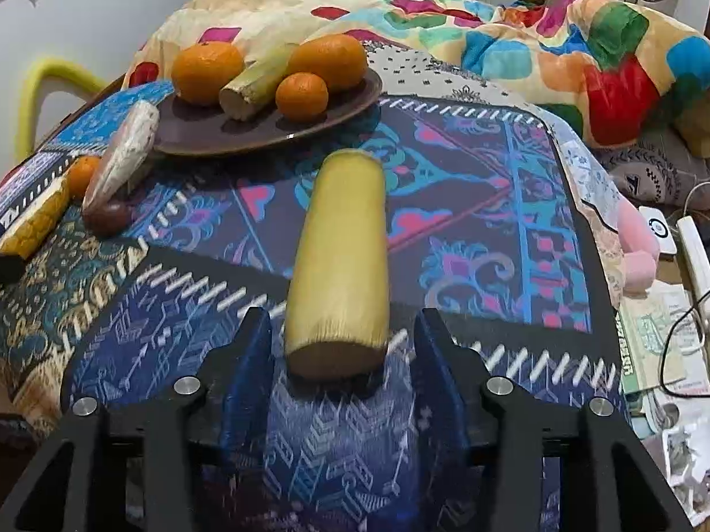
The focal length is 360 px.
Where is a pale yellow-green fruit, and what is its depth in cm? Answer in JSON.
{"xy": [336, 332], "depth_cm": 10.3}
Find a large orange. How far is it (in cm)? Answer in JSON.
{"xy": [336, 58], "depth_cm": 23.8}
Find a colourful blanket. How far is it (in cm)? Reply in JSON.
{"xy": [617, 68], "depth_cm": 41.2}
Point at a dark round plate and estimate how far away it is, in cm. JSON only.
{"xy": [188, 131], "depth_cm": 25.6}
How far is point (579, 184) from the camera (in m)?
0.384
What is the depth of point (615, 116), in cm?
39.4
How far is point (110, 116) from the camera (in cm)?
32.7
